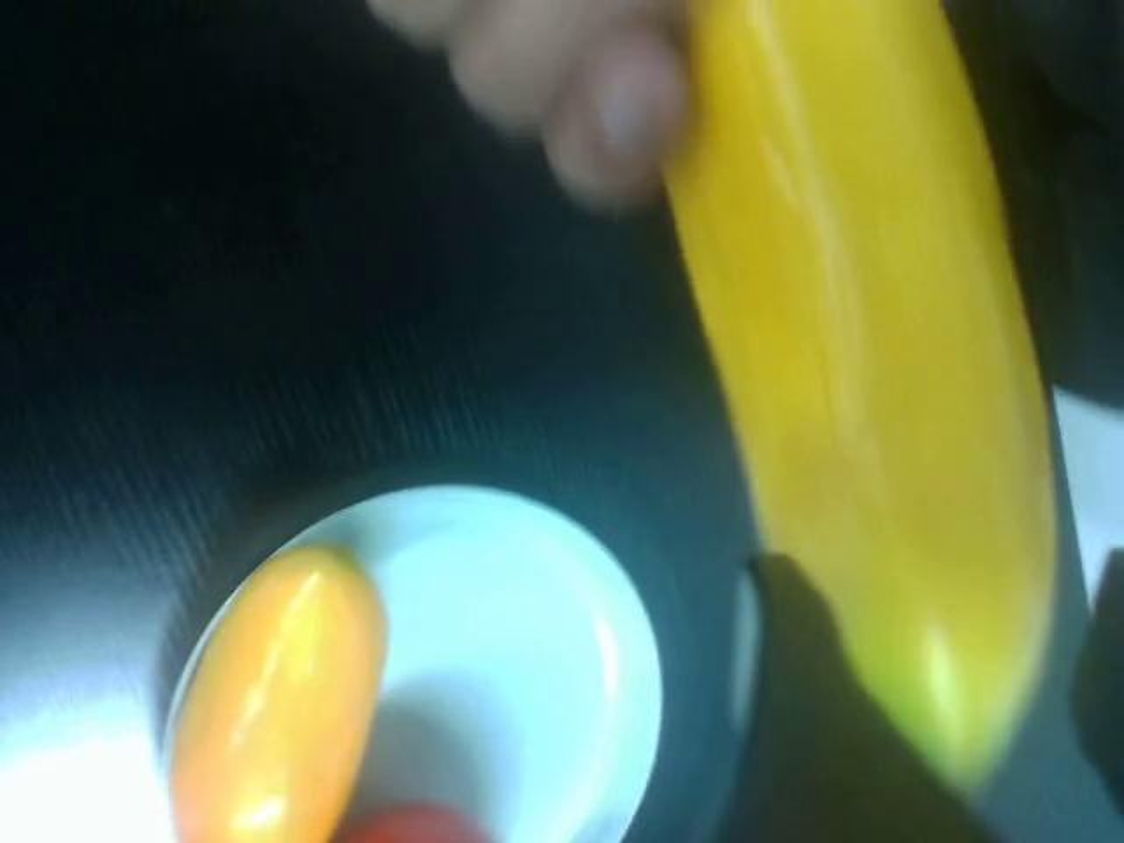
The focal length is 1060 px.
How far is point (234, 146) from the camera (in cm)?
35.3
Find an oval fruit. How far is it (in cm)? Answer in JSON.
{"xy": [278, 701], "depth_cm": 32.7}
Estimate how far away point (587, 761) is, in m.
0.43
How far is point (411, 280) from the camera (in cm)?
38.4
